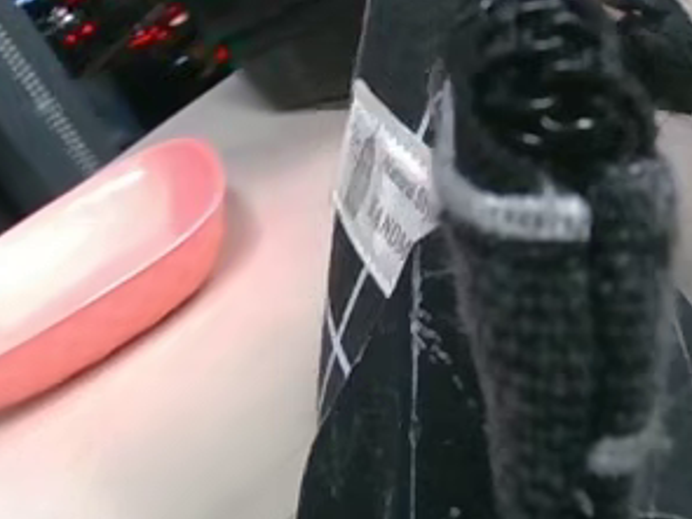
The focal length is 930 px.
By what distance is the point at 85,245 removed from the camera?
43.7cm

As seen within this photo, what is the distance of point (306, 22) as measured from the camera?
0.442 m

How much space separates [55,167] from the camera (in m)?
0.829

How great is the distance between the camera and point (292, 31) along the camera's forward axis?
1.502ft

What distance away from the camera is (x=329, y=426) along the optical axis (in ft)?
0.241

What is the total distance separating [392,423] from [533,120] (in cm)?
2.5

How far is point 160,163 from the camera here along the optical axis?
17.62 inches

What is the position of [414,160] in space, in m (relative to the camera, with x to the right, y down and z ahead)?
(0.010, -0.015, 0.138)

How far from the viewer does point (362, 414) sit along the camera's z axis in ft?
0.233

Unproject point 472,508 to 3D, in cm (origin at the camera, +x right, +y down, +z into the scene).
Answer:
(0.9, 1.6, 6.2)

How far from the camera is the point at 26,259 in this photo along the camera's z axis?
1.431 ft

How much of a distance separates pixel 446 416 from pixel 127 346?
329mm

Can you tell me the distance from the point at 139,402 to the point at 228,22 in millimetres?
236

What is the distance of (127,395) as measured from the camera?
346mm

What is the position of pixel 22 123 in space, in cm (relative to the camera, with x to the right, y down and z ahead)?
(-27.5, -11.8, 81.2)
